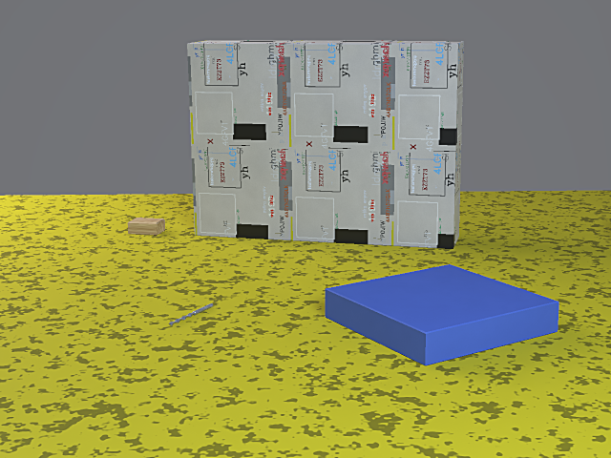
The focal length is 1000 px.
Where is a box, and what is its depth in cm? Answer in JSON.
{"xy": [327, 140], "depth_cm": 100.4}
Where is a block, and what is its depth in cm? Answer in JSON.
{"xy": [146, 226], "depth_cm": 106.8}
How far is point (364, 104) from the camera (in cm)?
98.6
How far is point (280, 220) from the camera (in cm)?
103.7
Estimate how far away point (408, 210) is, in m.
0.999
